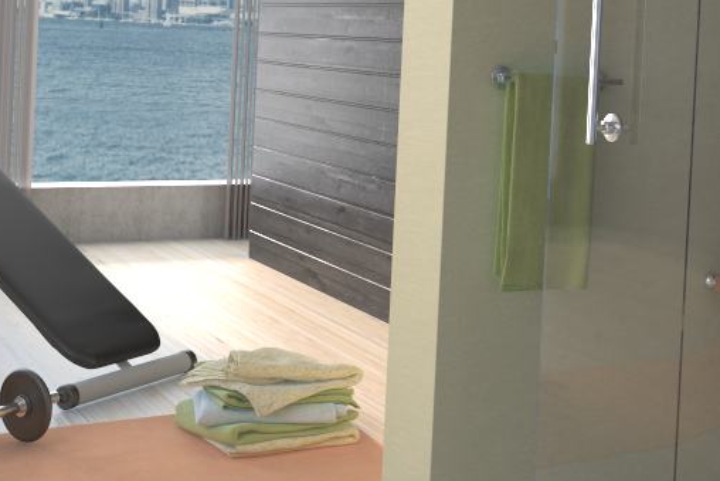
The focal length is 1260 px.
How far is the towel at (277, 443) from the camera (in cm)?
320.6
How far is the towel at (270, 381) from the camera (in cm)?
321.8
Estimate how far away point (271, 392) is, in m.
3.20
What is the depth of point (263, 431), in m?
3.16
